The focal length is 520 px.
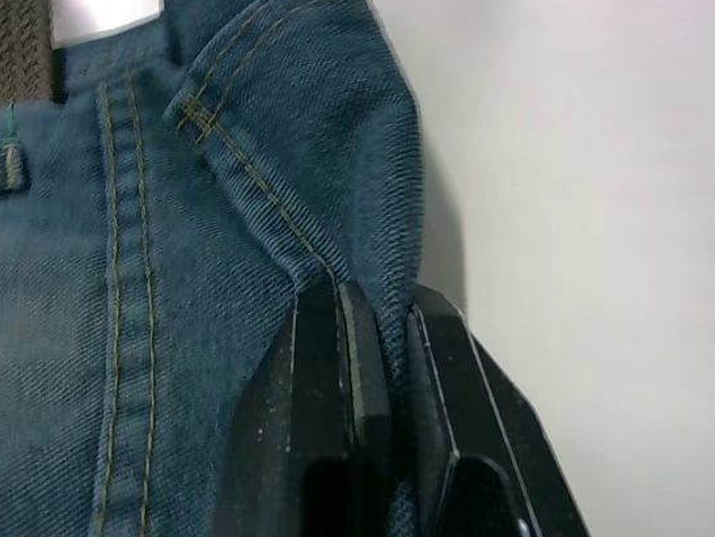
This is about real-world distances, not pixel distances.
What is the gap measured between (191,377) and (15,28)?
0.125m

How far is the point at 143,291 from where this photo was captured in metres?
0.102

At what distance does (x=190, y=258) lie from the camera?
10.5 cm

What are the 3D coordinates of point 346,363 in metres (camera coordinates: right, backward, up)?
(-0.001, -0.066, -0.012)

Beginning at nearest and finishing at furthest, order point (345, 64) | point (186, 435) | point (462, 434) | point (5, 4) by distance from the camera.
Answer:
point (462, 434), point (186, 435), point (345, 64), point (5, 4)

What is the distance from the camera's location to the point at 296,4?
11.7cm

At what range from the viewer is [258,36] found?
0.381ft

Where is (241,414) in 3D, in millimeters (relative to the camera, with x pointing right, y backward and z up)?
(-15, -65, -19)

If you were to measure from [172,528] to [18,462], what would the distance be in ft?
0.102

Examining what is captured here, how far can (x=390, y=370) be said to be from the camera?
72 mm

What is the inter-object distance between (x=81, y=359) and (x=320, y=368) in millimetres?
58

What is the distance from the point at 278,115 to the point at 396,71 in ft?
0.089

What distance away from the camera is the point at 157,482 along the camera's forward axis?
3.18 inches

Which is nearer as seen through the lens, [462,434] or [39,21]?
[462,434]

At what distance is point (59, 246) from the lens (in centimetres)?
11.1

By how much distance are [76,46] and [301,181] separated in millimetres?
99

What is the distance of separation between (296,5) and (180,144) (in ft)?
0.137

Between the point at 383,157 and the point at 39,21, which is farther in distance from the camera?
the point at 39,21

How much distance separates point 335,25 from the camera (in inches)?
4.50

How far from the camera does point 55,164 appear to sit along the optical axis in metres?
0.124

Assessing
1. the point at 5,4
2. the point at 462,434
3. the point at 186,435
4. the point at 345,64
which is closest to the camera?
the point at 462,434

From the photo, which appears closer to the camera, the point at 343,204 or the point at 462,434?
the point at 462,434

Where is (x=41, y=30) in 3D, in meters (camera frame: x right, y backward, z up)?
(-0.092, -0.147, 0.069)
